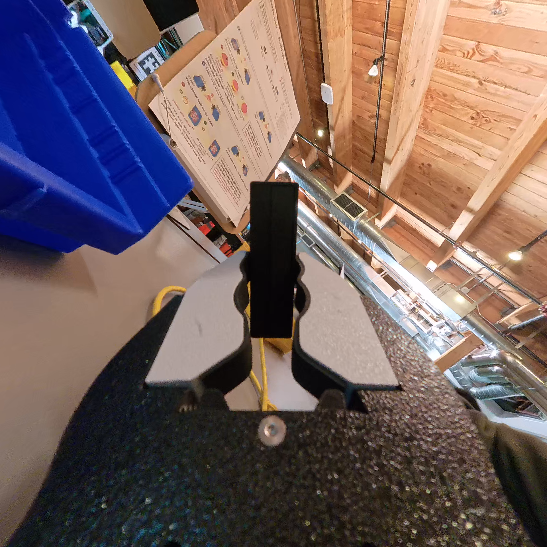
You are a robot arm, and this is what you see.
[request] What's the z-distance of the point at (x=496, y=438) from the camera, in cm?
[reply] 31.4 cm.
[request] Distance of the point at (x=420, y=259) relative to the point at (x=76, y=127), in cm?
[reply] 510.7 cm.
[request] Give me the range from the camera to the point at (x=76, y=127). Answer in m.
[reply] 0.194 m.
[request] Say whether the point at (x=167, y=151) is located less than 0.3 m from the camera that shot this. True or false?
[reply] True.
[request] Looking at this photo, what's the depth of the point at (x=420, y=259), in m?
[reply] 4.355 m.
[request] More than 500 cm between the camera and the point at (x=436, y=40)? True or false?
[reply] False.
